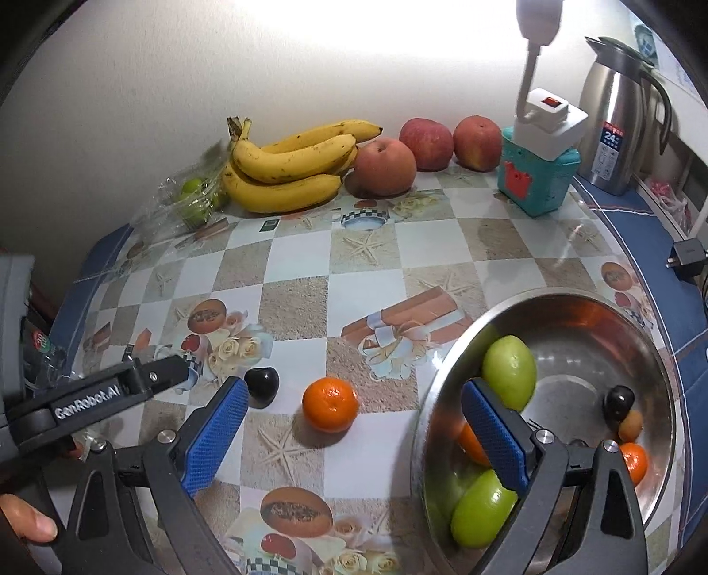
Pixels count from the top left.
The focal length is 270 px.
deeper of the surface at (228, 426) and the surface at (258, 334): surface at (258, 334)
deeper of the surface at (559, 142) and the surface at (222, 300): surface at (222, 300)
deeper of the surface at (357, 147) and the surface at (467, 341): surface at (357, 147)
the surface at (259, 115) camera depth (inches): 13.0
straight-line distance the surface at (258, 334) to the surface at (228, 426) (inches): 5.8
